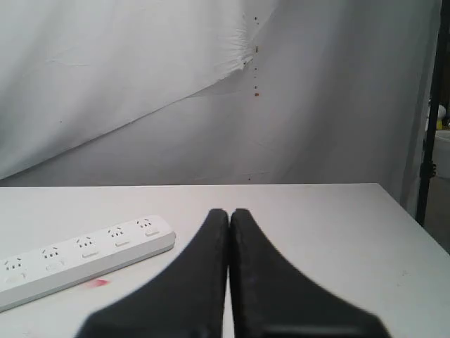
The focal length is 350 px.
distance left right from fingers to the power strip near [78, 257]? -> About 0.185m left, I think.
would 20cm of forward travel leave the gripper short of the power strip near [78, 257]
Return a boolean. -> True
